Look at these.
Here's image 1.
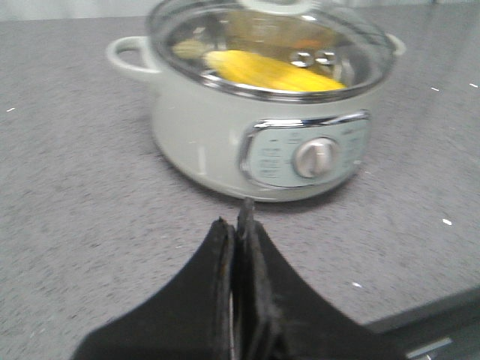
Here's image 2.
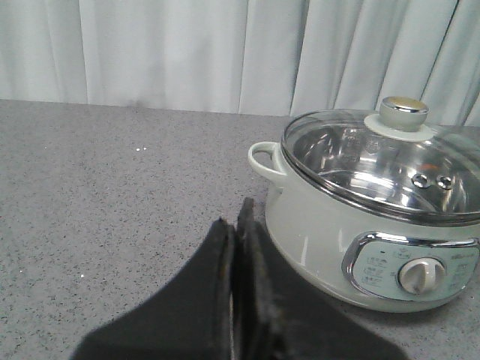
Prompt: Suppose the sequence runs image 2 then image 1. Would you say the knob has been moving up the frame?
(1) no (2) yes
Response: 2

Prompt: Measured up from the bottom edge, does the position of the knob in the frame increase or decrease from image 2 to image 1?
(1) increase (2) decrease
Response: 1

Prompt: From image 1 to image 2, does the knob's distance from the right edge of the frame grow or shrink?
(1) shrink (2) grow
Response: 1

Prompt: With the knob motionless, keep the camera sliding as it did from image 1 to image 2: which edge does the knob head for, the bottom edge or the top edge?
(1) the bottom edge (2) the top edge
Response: 1

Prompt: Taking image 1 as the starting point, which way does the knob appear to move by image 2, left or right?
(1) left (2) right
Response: 2

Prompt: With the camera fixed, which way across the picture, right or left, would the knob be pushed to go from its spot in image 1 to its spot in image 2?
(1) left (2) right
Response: 2

